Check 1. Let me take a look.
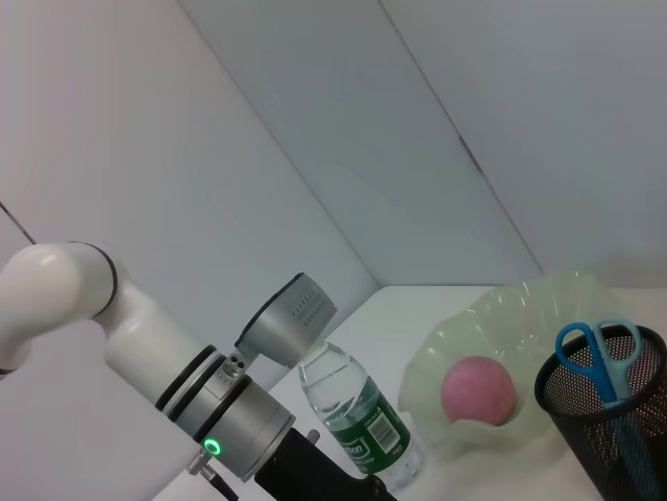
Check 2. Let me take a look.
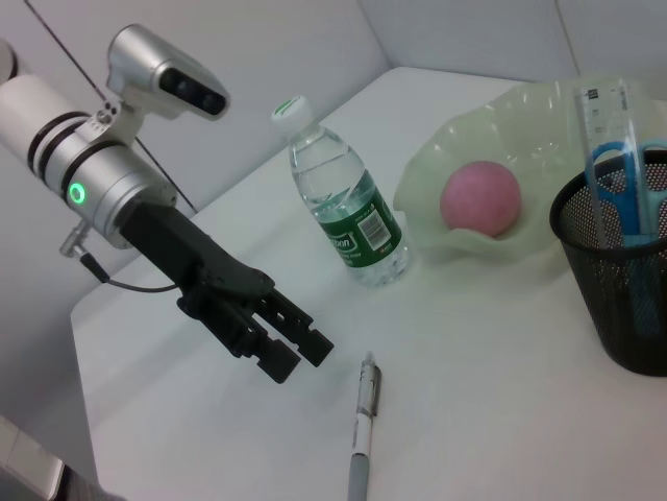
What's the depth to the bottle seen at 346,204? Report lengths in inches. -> 20.2in
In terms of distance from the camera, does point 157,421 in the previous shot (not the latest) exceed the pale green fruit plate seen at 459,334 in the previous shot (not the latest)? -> yes
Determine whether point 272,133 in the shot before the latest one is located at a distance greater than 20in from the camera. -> yes
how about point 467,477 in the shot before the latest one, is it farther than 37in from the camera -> no
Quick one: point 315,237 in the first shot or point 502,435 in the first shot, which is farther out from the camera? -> point 315,237 in the first shot
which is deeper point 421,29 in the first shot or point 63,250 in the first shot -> point 421,29 in the first shot
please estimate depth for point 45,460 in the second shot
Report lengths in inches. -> 75.1in
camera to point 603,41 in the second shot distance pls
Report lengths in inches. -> 22.8in
